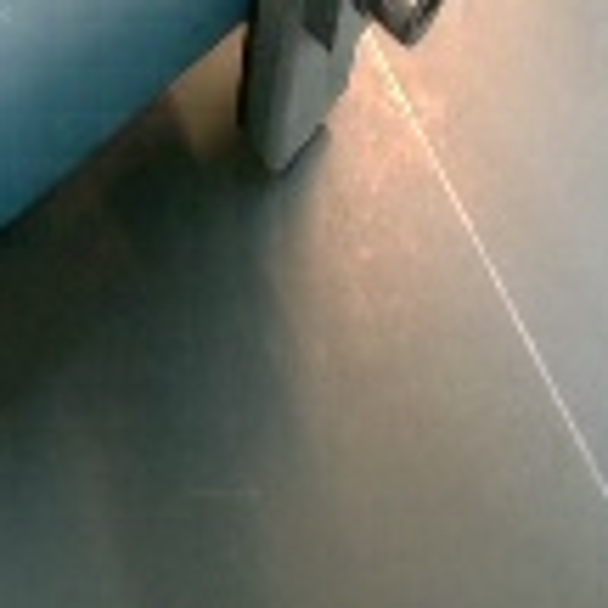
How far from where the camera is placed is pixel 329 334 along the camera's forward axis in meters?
0.130

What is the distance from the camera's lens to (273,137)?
0.438ft

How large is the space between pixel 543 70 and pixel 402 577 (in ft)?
0.257

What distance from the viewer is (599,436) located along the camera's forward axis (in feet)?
0.436

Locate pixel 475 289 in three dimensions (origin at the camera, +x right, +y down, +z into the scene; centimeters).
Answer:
(2.5, -0.2, 13.9)

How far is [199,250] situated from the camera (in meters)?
0.131

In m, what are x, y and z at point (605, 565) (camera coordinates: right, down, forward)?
(0.037, 0.024, 0.125)

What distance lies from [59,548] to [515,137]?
91mm

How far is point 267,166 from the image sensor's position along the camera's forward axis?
0.138m

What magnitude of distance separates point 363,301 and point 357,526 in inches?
1.03

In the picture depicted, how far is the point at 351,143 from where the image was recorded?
0.146 meters

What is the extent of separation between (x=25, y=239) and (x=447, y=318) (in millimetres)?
62

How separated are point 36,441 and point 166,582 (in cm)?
2.1

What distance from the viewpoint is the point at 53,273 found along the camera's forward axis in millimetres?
123

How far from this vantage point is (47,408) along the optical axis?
115mm

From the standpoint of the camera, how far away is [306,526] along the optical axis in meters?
0.117

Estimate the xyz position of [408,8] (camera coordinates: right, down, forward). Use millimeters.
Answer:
(14, -31, 124)

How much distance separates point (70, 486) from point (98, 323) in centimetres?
1.9
